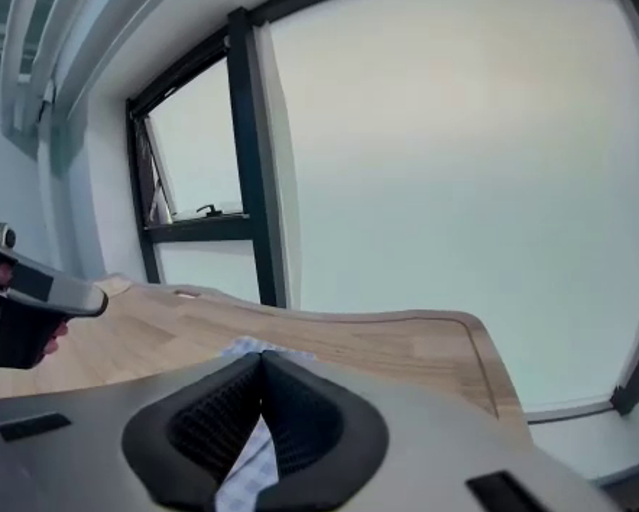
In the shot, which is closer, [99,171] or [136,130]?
[99,171]

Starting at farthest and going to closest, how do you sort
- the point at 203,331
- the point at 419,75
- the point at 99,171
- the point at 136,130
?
the point at 136,130 → the point at 99,171 → the point at 419,75 → the point at 203,331

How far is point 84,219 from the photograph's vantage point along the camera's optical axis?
0.852 m

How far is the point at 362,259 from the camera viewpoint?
788 millimetres

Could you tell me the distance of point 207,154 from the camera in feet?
3.042

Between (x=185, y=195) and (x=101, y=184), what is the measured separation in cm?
51.0

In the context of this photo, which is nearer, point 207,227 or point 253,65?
point 253,65

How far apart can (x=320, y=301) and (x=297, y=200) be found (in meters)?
0.408

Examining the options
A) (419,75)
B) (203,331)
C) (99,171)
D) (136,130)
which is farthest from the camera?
(136,130)

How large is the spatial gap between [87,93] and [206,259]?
128.1 centimetres

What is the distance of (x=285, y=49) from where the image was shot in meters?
0.647

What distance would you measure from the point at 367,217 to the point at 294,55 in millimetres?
673

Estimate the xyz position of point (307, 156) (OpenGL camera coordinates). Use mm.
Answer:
(-34, 357, -752)

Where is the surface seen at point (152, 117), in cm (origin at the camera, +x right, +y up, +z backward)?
(-99.6, 87.9, -95.1)

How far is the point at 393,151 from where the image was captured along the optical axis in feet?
2.191

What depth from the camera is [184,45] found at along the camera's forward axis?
2.055 feet

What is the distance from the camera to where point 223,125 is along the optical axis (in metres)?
0.839

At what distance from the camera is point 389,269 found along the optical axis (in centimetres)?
76.7

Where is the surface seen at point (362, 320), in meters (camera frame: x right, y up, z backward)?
(0.081, -0.118, -0.409)

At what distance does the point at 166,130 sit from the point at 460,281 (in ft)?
5.194

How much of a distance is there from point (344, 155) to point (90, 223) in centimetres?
142.1

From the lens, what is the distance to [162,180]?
3.604 ft
